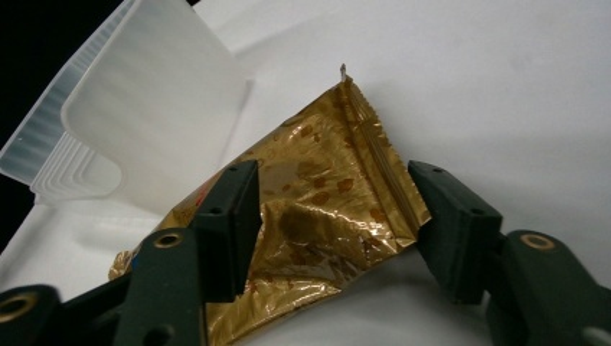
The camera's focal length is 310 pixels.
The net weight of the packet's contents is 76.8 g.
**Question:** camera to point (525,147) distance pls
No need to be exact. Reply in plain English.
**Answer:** The estimated depth of point (525,147) from the camera is 0.11 m.

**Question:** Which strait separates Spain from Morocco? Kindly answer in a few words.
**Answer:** The Strait of Gibraltar

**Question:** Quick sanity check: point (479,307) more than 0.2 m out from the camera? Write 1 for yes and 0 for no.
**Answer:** 0

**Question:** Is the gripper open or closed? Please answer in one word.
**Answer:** Open

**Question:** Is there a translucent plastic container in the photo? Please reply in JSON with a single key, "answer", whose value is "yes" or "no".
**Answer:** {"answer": "yes"}

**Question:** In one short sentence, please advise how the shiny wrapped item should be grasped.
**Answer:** Grip it gently so that the thin wrapper does not tear and the contents are not crushed.

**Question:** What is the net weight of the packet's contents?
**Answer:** 76.8 g

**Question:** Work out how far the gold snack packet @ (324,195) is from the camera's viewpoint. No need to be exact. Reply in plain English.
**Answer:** The image puts the gold snack packet @ (324,195) at a depth of 0.10 m.

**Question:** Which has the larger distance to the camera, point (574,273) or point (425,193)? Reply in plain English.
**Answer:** When point (574,273) and point (425,193) are compared by camera distance, the farther is point (425,193).

